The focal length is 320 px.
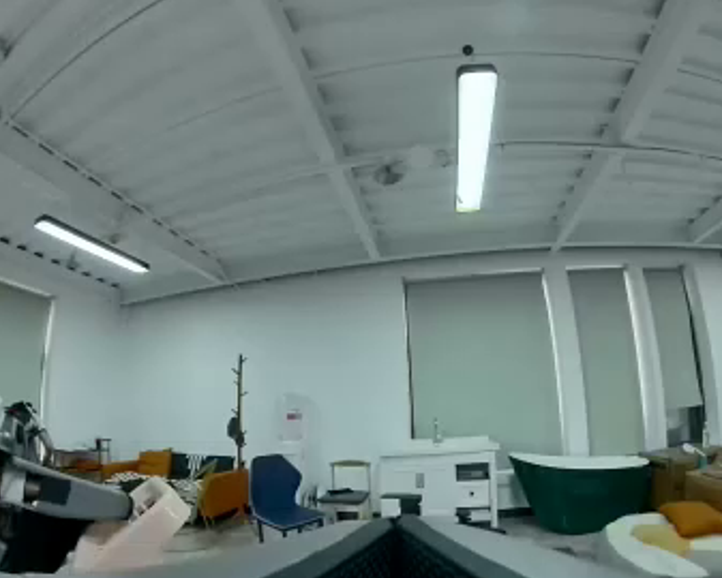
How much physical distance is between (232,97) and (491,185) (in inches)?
77.11

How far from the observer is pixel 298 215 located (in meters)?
2.937

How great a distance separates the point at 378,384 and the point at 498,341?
131.4cm

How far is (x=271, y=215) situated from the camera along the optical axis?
292.4cm

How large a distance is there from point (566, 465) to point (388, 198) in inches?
107.31

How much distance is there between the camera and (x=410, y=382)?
3104mm

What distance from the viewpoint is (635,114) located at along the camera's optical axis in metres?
1.477

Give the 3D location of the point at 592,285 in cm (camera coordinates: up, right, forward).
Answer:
(13.1, 247.9, 303.8)

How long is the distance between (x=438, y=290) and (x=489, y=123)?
2073 mm

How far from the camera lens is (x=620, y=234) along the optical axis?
2.839m

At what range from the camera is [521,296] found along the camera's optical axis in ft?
10.532

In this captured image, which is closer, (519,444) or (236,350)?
(519,444)

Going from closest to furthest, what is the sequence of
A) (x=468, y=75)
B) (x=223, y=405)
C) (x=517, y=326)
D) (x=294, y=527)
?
1. (x=468, y=75)
2. (x=294, y=527)
3. (x=517, y=326)
4. (x=223, y=405)

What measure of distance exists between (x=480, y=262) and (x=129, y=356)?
4.633 metres

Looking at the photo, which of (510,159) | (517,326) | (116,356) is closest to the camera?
(510,159)

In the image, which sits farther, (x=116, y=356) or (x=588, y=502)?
(x=116, y=356)

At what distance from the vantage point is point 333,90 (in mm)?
1792

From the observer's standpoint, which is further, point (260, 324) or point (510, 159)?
point (260, 324)

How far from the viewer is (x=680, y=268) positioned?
2848mm

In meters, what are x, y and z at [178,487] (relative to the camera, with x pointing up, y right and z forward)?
(-1.838, -1.846, 2.593)

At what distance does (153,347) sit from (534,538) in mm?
4735

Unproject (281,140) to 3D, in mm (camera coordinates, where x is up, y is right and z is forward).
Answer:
(983, -520, 2109)

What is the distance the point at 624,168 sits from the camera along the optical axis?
7.020 ft
